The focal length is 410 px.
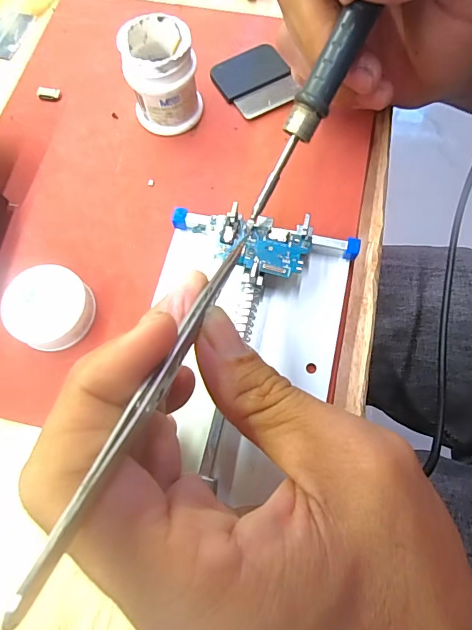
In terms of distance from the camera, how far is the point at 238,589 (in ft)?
0.246

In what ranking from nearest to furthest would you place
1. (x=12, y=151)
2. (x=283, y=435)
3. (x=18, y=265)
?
(x=283, y=435)
(x=18, y=265)
(x=12, y=151)

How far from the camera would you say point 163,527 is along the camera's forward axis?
0.260 feet

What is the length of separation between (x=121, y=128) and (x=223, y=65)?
0.066 meters

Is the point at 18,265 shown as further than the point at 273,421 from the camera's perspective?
Yes

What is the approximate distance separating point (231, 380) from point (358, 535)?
0.156 ft

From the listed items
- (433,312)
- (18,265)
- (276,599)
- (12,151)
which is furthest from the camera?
(433,312)

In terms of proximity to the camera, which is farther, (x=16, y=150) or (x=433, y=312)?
(x=433, y=312)

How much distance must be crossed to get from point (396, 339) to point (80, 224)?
0.780 feet

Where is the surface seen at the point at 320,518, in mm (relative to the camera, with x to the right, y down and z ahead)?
(19, 46, 92)

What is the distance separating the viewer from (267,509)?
9.2cm

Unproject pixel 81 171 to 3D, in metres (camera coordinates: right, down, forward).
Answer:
(-0.078, -0.072, 0.205)

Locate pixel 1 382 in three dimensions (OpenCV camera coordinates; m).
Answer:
(-0.099, 0.028, 0.170)

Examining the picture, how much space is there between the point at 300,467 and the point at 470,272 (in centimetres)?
28.6

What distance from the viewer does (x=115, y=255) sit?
18.8cm

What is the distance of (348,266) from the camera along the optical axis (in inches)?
7.11

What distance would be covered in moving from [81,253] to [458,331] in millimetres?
272

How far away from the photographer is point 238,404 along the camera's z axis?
11.0 centimetres

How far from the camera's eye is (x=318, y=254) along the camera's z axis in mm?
183

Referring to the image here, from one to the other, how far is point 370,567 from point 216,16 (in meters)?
0.280

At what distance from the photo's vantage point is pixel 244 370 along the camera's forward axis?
11.5 cm

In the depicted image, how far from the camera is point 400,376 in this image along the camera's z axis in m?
0.324

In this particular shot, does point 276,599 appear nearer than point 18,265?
Yes
